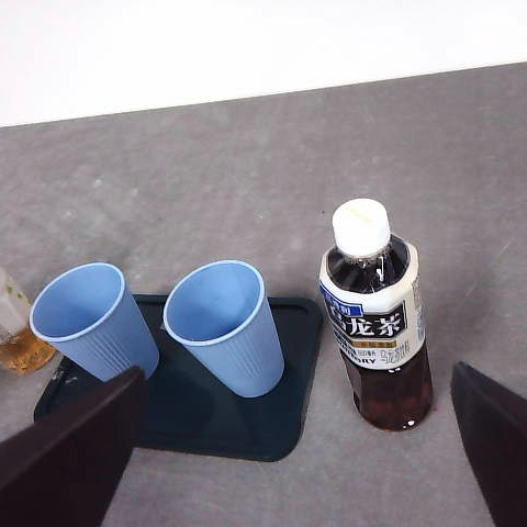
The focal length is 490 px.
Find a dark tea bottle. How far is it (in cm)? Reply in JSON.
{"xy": [370, 268], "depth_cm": 27.7}
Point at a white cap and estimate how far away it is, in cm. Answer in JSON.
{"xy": [360, 222], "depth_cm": 26.5}
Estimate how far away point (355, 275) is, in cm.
27.9
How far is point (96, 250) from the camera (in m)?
0.636
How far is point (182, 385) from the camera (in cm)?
46.4
